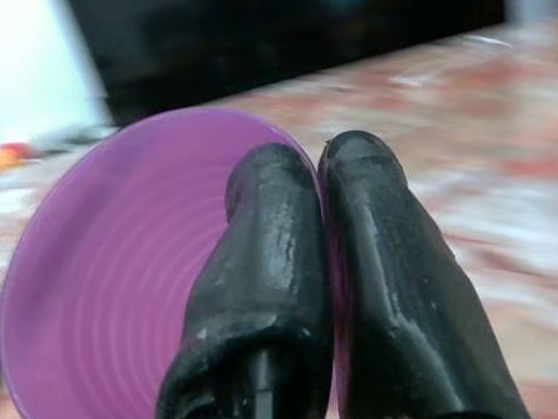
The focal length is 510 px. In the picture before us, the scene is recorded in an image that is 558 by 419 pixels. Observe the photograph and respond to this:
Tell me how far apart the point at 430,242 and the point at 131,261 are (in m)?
0.08

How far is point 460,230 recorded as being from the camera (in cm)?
35.1

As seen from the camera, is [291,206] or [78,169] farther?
[78,169]

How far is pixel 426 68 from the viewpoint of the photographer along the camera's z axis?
0.83m

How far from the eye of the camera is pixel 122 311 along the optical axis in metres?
0.12

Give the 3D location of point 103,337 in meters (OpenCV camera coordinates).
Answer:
(-0.039, 0.028, 0.114)

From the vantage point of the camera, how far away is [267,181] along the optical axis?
78 millimetres

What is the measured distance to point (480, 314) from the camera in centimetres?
6.8

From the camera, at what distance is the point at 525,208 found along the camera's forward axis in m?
0.36

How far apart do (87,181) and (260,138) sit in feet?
0.14

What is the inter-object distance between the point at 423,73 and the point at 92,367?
2.641 feet

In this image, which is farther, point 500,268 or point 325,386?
point 500,268

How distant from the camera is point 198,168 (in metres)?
0.12

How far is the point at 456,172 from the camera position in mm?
435

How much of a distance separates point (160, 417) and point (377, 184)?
0.146ft

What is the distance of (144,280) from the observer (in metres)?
0.12

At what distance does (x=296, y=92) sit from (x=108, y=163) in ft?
2.37

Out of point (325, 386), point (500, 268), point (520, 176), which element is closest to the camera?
point (325, 386)

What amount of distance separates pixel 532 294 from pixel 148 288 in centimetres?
23.0

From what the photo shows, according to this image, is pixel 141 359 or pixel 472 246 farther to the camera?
pixel 472 246

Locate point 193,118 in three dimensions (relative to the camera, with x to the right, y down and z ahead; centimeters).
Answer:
(-1.9, -2.0, 11.3)

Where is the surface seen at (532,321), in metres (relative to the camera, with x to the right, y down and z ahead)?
(0.131, 0.058, 0.257)

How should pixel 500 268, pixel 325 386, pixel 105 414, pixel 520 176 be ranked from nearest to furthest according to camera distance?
pixel 325 386 < pixel 105 414 < pixel 500 268 < pixel 520 176
